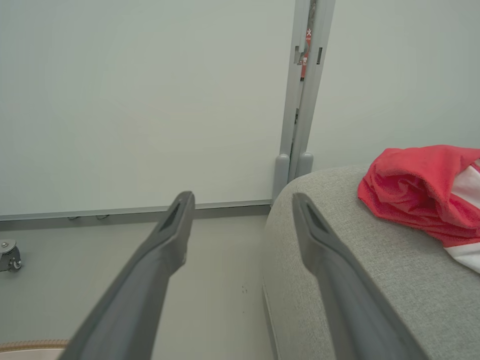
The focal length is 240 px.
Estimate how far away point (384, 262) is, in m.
0.250
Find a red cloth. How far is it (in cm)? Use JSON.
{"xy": [428, 189], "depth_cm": 22.8}
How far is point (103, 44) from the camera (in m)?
0.498
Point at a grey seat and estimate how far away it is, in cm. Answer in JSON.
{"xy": [473, 319], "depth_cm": 19.2}
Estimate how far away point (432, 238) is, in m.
0.259
